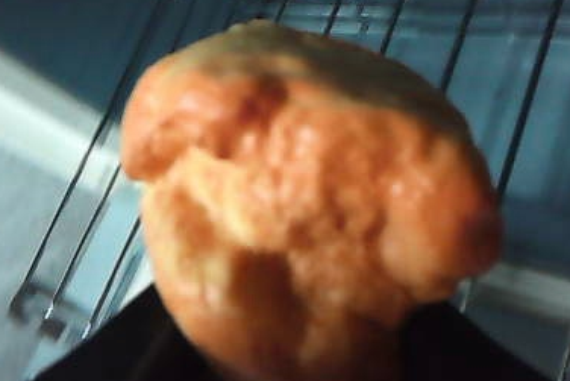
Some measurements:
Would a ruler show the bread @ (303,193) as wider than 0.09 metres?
Nope.
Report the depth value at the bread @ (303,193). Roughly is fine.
0.08 metres.
